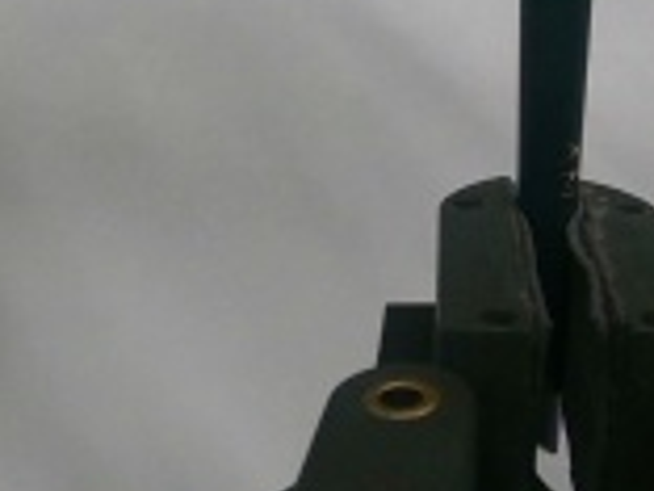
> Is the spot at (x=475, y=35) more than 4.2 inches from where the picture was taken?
yes
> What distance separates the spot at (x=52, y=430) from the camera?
roughly 163 millimetres
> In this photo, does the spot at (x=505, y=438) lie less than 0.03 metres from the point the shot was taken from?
no
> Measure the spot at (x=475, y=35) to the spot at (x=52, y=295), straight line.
roughly 136 millimetres
